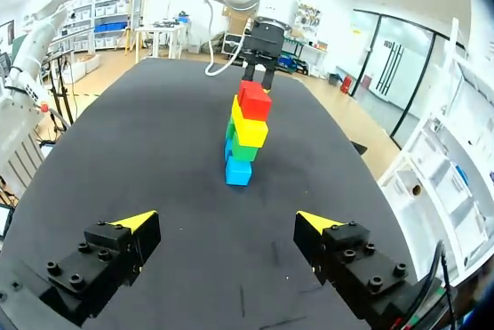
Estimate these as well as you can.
- the blue cube at (239, 170) width (real): 1.4 inches
